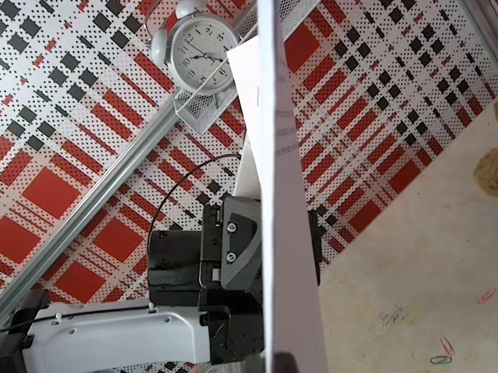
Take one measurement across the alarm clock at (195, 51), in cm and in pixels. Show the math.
Real size ≈ 10.9 cm
Opposite edges: (171, 78), (224, 21)
Size in pixels = √((224 - 171)² + (78 - 21)²) = 78 px
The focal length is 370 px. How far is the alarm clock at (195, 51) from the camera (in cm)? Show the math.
Distance from the camera = focal length · real size / size in pixels = 370 · 10.9 / 78 = 51.7 cm
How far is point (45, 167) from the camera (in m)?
0.644
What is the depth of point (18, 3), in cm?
55.6
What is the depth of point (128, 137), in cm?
65.8
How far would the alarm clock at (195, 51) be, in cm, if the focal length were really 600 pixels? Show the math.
Distance from the camera = focal length · real size / size in pixels = 600 · 10.9 / 78 = 83.8 cm
